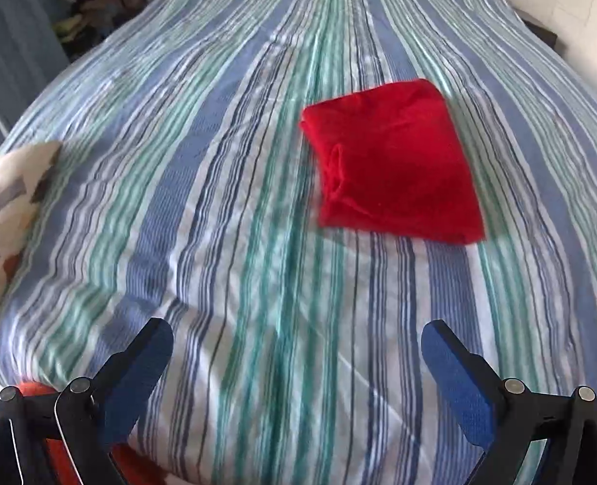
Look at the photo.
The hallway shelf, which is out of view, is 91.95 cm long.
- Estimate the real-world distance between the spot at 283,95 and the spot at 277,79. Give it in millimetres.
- Approximately 59 mm.
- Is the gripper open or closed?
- The gripper is open.
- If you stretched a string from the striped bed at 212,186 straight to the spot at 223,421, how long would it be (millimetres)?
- Approximately 259 mm.
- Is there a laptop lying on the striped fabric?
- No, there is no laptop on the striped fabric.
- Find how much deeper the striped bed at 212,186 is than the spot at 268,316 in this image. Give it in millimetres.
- Approximately 76 mm.
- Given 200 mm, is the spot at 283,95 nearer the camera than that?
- No.
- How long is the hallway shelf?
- 91.95 cm
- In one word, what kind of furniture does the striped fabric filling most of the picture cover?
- Bed
